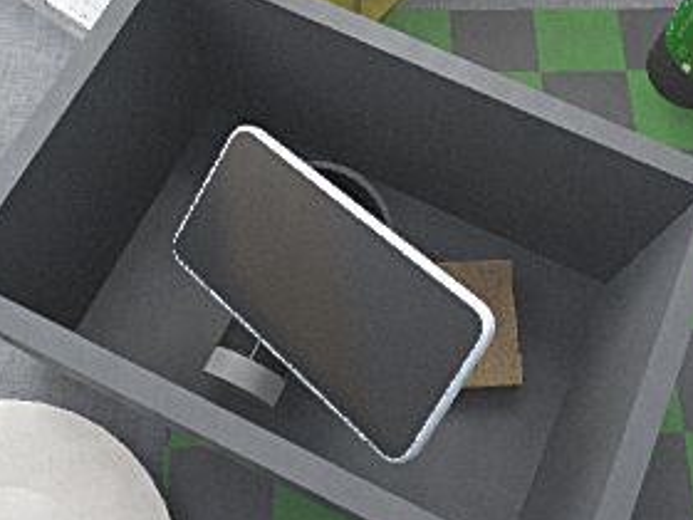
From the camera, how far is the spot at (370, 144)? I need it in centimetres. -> Approx. 52.9 cm
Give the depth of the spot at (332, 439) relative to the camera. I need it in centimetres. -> Approx. 53.4 cm
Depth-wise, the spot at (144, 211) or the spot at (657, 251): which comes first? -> The spot at (657, 251)
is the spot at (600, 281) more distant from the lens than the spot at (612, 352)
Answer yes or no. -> Yes
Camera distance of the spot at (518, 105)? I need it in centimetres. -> Approx. 41.1 cm
